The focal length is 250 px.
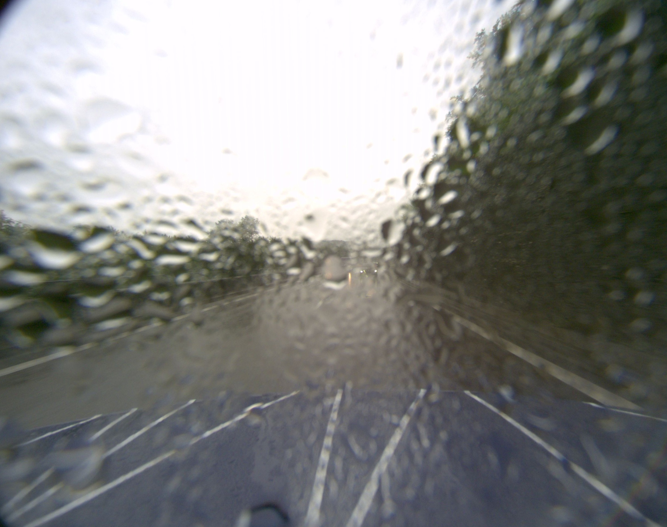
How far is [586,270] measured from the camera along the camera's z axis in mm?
4525

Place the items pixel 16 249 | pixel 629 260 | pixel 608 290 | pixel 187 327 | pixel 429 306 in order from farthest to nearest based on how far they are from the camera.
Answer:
pixel 16 249 > pixel 429 306 > pixel 187 327 > pixel 608 290 > pixel 629 260

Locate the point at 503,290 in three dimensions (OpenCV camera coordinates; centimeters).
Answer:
(477, 77, 677)

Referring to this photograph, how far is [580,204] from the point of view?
16.2 feet

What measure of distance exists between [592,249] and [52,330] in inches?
454

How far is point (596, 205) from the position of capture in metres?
4.61

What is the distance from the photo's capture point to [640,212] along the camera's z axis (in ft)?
12.4

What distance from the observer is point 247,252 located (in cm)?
2751

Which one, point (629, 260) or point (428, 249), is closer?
point (629, 260)

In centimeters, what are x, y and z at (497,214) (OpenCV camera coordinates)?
(553, -164, 814)

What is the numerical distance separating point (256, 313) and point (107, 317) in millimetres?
3970

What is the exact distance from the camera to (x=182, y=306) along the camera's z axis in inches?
383

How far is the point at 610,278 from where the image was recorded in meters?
4.00

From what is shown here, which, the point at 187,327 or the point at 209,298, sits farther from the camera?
the point at 209,298

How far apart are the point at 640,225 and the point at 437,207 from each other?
1315 cm

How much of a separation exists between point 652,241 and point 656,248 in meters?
0.15

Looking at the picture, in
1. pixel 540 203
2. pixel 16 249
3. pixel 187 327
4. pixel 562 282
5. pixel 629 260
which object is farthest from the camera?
pixel 16 249

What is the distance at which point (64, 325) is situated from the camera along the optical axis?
239 inches

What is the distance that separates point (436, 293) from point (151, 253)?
64.0 feet

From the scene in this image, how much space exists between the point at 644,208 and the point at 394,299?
24.5ft

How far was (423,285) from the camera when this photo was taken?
46.5ft

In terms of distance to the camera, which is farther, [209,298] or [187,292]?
[209,298]

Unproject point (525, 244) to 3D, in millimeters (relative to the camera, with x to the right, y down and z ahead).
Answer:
(5054, -502, 6357)
